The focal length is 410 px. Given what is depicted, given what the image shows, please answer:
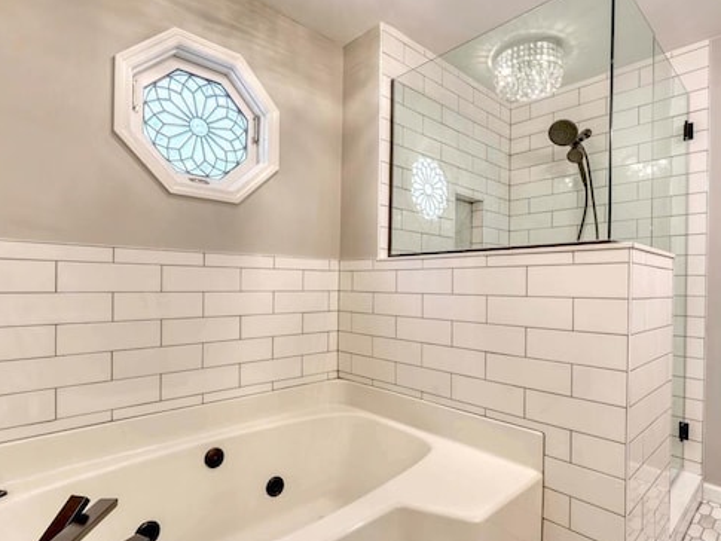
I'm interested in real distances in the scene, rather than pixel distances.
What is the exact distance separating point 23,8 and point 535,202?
2.06 meters

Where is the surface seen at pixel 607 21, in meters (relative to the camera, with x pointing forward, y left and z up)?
(1.40, -0.87, 0.87)

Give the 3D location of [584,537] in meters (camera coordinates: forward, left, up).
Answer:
(1.15, -0.68, -0.81)

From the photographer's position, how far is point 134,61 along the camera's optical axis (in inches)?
59.5

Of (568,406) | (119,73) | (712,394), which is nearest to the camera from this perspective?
(568,406)

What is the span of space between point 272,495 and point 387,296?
95 cm

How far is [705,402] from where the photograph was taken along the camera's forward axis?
179cm

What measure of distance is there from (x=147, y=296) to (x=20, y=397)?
46cm

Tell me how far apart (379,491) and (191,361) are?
0.90m

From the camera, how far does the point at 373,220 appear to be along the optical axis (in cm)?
193

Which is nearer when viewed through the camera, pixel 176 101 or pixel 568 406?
pixel 568 406

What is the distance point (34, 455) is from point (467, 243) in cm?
172

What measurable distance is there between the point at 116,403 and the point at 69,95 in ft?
3.38

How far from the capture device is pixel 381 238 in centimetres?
192

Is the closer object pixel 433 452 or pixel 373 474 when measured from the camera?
pixel 433 452

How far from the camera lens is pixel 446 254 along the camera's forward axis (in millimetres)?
1603

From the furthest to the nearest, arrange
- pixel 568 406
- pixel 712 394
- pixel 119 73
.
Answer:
pixel 712 394 → pixel 119 73 → pixel 568 406

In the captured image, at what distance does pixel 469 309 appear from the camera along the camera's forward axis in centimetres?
149

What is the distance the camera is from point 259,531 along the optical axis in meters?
1.56

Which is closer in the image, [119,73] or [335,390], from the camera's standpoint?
[119,73]

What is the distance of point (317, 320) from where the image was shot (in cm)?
201

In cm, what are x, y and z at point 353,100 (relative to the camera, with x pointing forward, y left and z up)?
(207, 3, 85)

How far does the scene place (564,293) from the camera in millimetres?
1227
